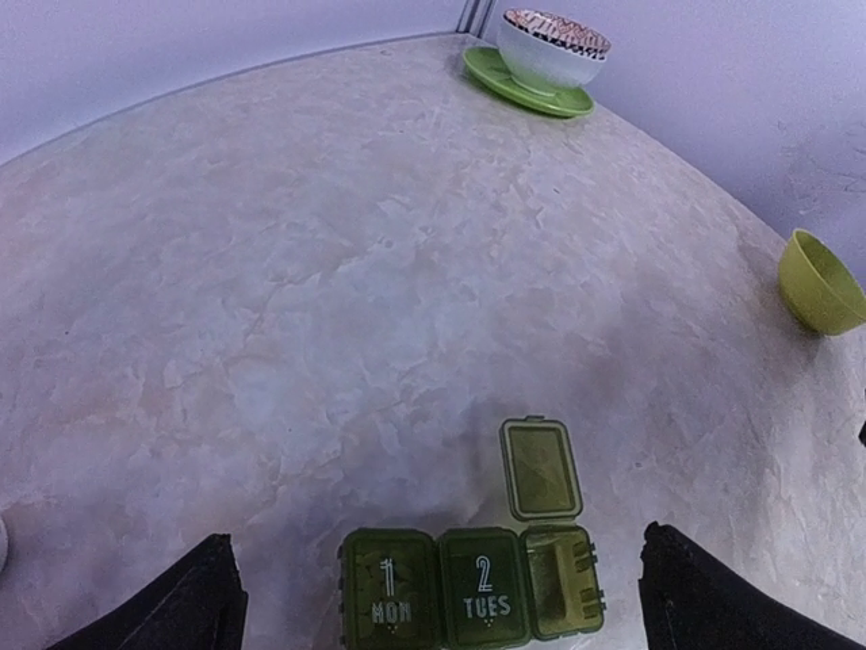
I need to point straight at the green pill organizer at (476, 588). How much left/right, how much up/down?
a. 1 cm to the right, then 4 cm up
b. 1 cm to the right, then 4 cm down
b. 1 cm to the right, then 4 cm down

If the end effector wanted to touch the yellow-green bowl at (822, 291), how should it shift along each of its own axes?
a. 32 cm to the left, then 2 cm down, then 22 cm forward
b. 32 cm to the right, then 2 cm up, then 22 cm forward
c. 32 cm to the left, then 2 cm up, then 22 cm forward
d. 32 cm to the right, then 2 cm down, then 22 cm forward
d. 32 cm to the right, then 2 cm down, then 22 cm forward

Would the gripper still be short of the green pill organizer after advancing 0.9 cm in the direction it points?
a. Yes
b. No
a. Yes

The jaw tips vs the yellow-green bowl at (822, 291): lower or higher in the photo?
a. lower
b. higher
a. lower

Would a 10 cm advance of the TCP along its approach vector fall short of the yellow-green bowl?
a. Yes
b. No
a. Yes

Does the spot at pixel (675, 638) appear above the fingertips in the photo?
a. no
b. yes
a. no

